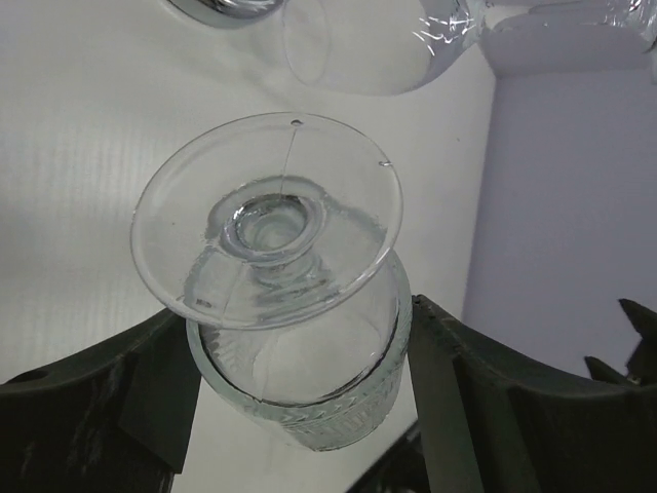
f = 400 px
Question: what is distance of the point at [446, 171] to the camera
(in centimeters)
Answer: 67.8cm

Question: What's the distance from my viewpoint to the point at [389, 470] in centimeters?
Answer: 64.2cm

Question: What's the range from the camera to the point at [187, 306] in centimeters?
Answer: 8.1cm

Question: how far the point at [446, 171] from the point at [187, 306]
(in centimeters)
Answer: 65.4cm

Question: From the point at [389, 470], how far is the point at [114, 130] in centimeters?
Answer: 63.6cm

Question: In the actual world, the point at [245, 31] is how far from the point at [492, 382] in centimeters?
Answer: 27.8cm

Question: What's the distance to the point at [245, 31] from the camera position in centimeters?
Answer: 26.9cm

